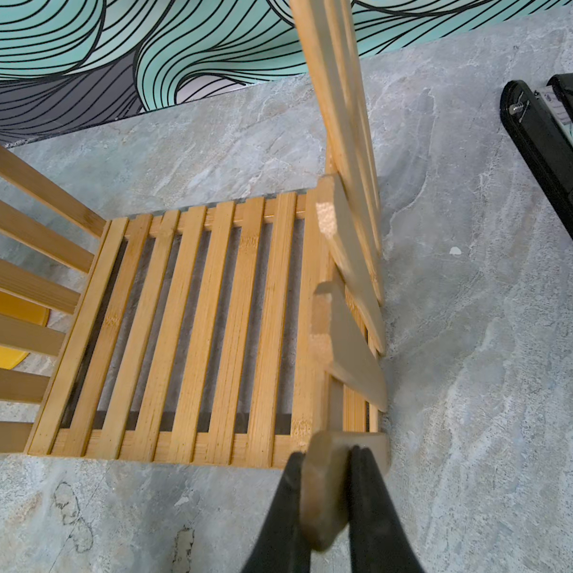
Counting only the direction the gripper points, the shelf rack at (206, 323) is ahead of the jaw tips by 15.7 centimetres.
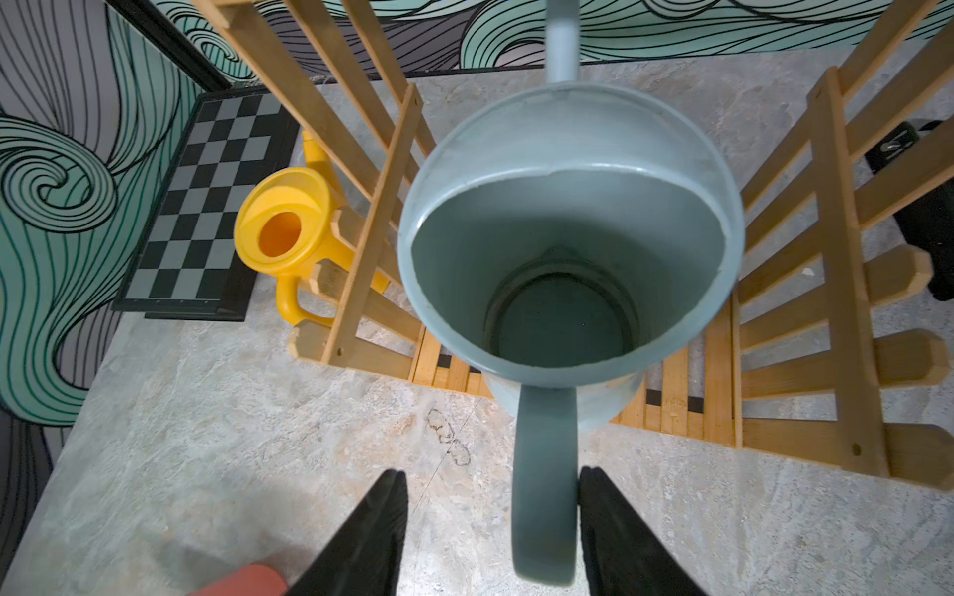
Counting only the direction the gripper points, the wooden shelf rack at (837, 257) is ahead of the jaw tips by 10.6 centimetres.
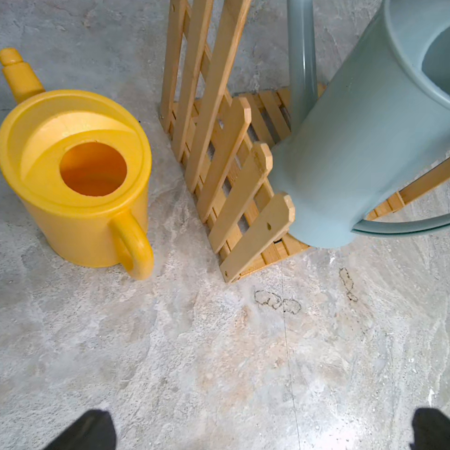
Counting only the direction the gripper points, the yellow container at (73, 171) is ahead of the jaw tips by 16.2 centimetres.
